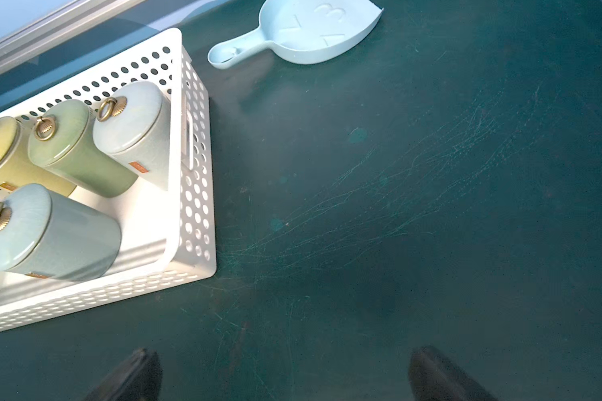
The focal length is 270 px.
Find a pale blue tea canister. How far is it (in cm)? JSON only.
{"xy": [47, 237], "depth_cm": 25.3}
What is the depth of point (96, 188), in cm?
33.2
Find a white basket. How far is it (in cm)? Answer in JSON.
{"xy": [165, 257], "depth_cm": 20.1}
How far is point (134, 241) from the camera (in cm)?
32.0
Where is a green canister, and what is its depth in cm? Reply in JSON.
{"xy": [61, 145], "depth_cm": 28.2}
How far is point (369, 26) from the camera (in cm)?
31.4
